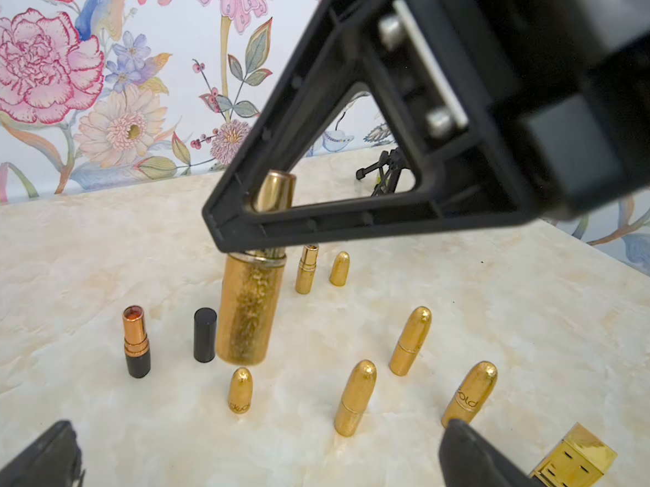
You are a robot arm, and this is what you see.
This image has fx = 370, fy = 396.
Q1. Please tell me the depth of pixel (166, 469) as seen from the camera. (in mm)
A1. Approx. 253 millimeters

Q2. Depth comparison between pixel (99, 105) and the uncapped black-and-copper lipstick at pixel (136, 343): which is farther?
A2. Pixel (99, 105)

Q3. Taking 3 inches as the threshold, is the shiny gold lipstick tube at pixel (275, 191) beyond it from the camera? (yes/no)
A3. Yes

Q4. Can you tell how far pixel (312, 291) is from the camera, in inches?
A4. Approx. 17.1 inches

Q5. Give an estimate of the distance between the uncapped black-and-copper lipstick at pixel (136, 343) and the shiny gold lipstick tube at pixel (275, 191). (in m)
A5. Approx. 0.236 meters

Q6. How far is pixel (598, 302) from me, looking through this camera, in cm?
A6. Approx. 54.4 centimeters

